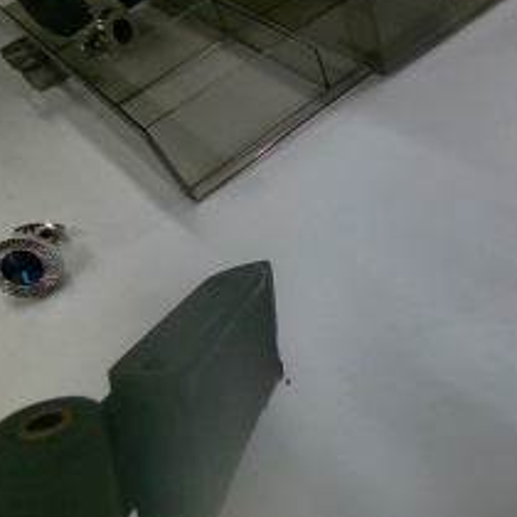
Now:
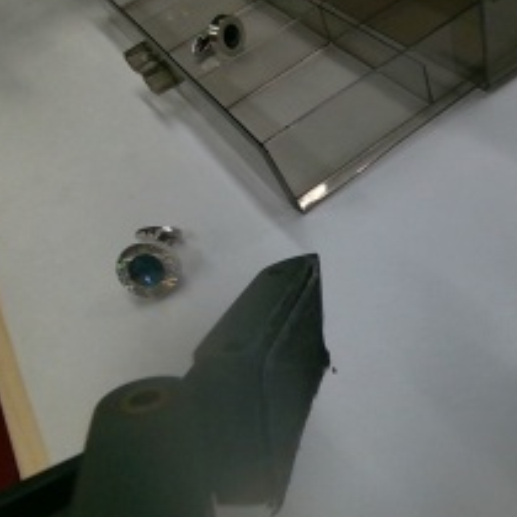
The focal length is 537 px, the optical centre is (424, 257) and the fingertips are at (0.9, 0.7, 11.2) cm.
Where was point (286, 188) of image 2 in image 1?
[179, 178]
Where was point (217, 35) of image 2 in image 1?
[106, 30]
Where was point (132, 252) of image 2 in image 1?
[4, 248]
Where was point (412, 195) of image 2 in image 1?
[310, 179]
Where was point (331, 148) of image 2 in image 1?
[225, 137]
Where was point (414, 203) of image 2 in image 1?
[313, 185]
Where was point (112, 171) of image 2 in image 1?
out of view
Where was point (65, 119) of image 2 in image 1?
out of view
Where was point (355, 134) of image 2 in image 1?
[250, 121]
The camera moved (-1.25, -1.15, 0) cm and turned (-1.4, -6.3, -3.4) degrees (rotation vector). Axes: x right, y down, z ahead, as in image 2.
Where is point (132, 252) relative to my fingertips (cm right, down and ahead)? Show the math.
Same point in image 1: (4, 248)
Lens distortion: small
Corrected for the turn = (4, 248) rotated by (1.4, 6.3, 3.4) degrees = (93, 215)
Parallax in x = 93 - 132 = -39 px
Pixels from centre = 93 - 424 = -331 px
Depth = (focal length * move right - pixels from centre * move ahead) / parallax = (537 * (-1.25) - (-331) * 0) / (-39) = (-671.25 - 0) / (-39) = -671.25 / (-39) = 17.2 cm
Right of the camera = (x - centre x) * depth / focal length = (132 - 424) * 17.2 / 537 = -9.4 cm
Down from the camera = (y - centre y) * depth / focal length = (252 - 257) * 17.2 / 537 = -0.2 cm
From the fingertips = (right, down, depth) - fingertips = (-9.4, -0.2, 17.2) - (0.9, 0.7, 11.2) = (-10.3, -0.9, 6.0) cm
Would closing now pinch that exact spot? no
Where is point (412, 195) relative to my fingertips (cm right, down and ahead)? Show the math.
Same point in image 1: (310, 179)
Lens distortion: small
Corrected for the turn = (310, 179) rotated by (1.4, 6.3, 3.4) degrees = (375, 162)
Parallax in x = 375 - 412 = -37 px
Pixels from centre = 375 - 424 = -49 px
Depth = (focal length * move right - pixels from centre * move ahead) / parallax = (537 * (-1.25) - (-49) * 0) / (-37) = (-671.25 - 0) / (-37) = -671.25 / (-37) = 18.1 cm
Right of the camera = (x - centre x) * depth / focal length = (412 - 424) * 18.1 / 537 = -0.4 cm
Down from the camera = (y - centre y) * depth / focal length = (195 - 257) * 18.1 / 537 = -2.1 cm
From the fingertips = (right, down, depth) - fingertips = (-0.4, -2.1, 18.1) - (0.9, 0.7, 11.2) = (-1.3, -2.8, 6.9) cm
Would closing now pinch that exact spot? no
